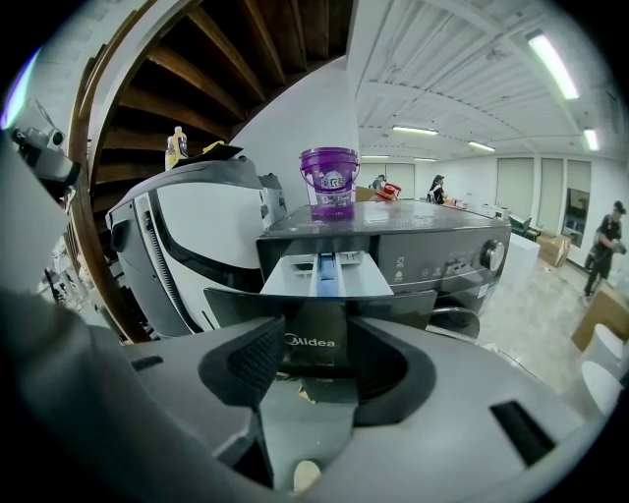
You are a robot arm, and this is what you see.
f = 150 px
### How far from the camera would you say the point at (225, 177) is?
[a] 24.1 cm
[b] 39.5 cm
[b] 39.5 cm

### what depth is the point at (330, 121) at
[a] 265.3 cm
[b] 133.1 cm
[b] 133.1 cm

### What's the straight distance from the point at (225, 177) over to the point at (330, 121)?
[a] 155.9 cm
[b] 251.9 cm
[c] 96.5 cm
[a] 155.9 cm

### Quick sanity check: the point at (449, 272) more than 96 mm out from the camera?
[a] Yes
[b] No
[a] Yes

